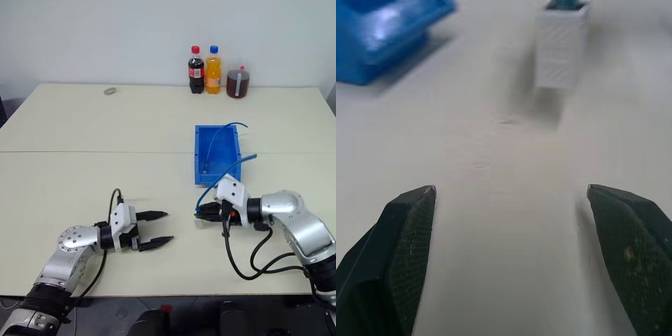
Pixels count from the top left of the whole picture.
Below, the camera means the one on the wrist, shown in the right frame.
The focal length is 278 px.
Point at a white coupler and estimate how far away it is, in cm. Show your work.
Pixel: (562, 43)
Edge pixels: (536, 42), (583, 47)
Span in the image = sqrt((583 - 536)^2 + (47 - 42)^2) = 47 px
Actual span ≈ 2.2 cm
Depth = focal length * actual span / span in the image = 278 * 2.2 / 47 = 13.0 cm
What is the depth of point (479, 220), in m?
0.105
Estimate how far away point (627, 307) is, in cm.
7.4
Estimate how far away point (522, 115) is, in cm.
15.7
